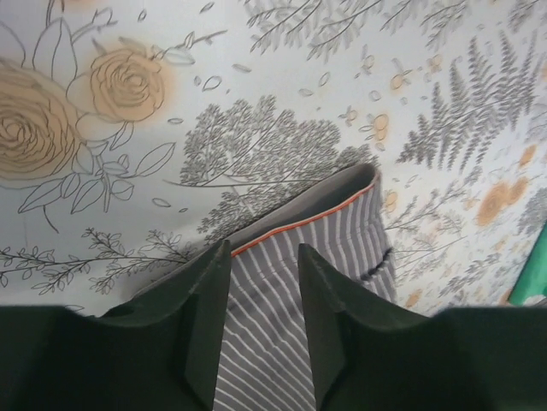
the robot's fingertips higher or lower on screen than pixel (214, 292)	Higher.
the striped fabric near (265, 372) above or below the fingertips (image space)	Below.
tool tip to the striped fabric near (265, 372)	0.130 m.
